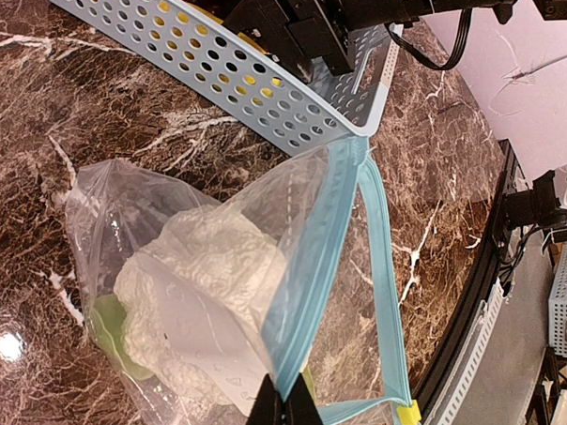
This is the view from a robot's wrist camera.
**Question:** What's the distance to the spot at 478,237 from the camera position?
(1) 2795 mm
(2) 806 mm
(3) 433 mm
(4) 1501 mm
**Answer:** (3) 433 mm

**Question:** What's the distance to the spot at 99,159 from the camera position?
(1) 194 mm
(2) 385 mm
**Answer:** (1) 194 mm

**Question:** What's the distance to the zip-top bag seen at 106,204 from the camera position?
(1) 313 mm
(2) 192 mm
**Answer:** (2) 192 mm

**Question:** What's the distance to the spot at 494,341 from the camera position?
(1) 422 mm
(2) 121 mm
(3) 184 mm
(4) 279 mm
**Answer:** (1) 422 mm

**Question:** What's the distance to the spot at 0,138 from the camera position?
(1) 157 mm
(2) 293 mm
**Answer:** (1) 157 mm

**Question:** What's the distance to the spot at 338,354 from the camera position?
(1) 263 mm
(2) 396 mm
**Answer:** (1) 263 mm

